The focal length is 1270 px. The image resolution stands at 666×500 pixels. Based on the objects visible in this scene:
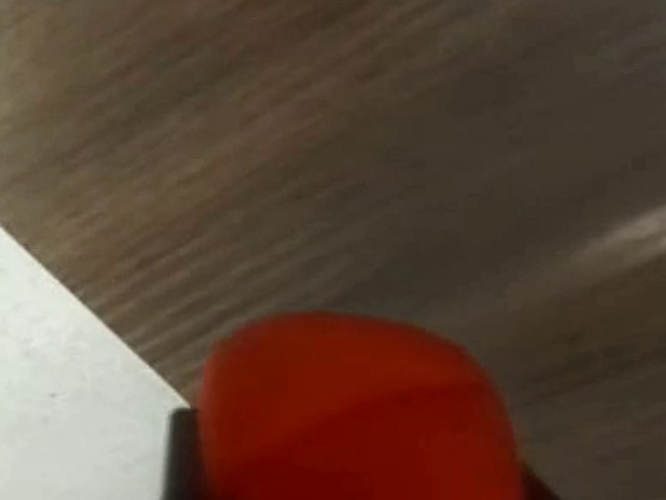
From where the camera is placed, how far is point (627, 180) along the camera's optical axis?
0.21 m

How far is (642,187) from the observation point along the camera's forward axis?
20.8 centimetres

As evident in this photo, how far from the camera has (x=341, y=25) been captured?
191 millimetres

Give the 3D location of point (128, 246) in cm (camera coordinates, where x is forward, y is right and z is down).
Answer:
(21.8, -3.5, -0.1)

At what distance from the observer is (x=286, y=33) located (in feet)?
0.63

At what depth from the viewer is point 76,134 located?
0.20m

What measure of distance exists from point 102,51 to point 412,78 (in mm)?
47

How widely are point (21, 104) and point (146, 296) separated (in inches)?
1.72

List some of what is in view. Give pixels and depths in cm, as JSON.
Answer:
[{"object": "red plushie", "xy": [365, 454], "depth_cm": 14.1}]

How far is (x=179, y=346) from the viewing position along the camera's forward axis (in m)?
0.23

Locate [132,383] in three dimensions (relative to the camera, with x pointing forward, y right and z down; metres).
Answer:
(1.243, -0.199, 0.132)

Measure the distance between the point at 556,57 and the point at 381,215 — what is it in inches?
1.46

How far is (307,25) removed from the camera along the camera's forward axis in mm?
191

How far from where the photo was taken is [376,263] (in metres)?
0.22
